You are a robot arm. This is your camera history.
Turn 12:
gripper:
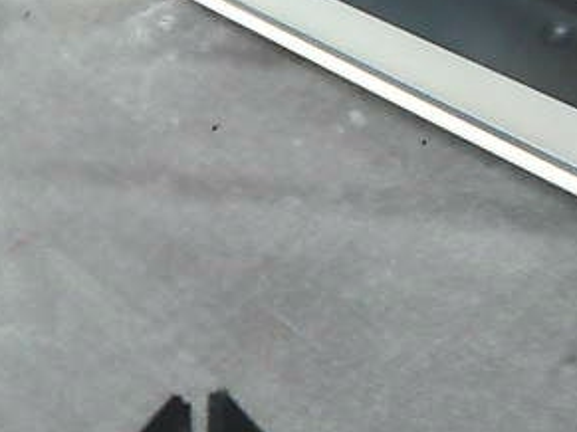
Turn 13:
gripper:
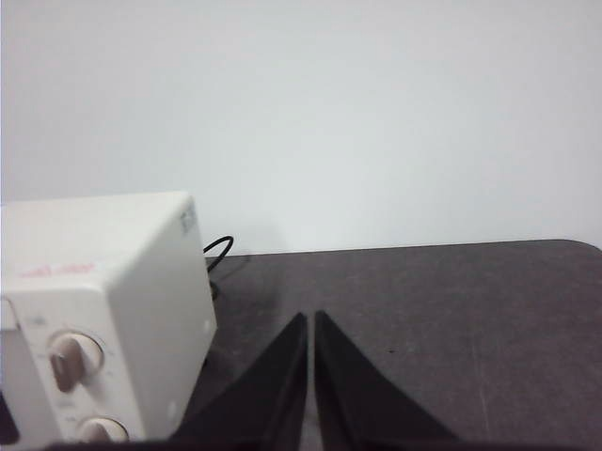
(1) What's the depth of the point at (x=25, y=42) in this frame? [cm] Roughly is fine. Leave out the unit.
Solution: 65
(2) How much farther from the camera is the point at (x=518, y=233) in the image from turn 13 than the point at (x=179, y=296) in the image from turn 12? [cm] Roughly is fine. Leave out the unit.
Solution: 37
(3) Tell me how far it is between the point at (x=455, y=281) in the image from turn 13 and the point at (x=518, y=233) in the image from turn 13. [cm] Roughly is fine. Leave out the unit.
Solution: 20
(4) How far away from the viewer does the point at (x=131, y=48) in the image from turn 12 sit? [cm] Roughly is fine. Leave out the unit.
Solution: 47
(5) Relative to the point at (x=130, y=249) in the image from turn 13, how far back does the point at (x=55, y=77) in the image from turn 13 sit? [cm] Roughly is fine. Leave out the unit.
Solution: 36
